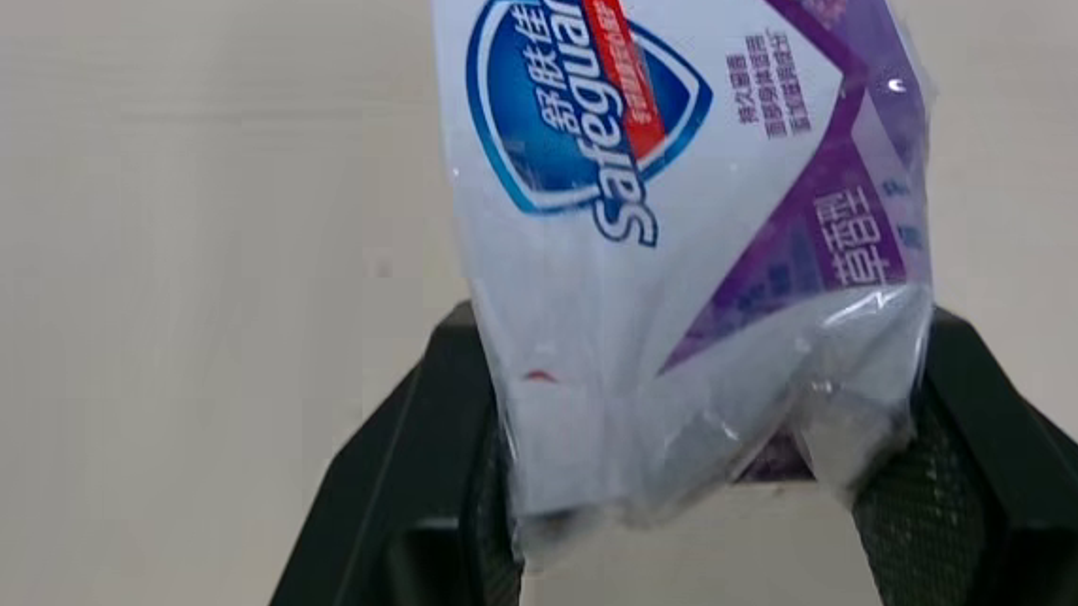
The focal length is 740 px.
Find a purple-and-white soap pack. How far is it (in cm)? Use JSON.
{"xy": [686, 114], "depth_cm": 8.3}
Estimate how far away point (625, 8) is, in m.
0.092
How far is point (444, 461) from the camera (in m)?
0.060
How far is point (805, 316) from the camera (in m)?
0.069
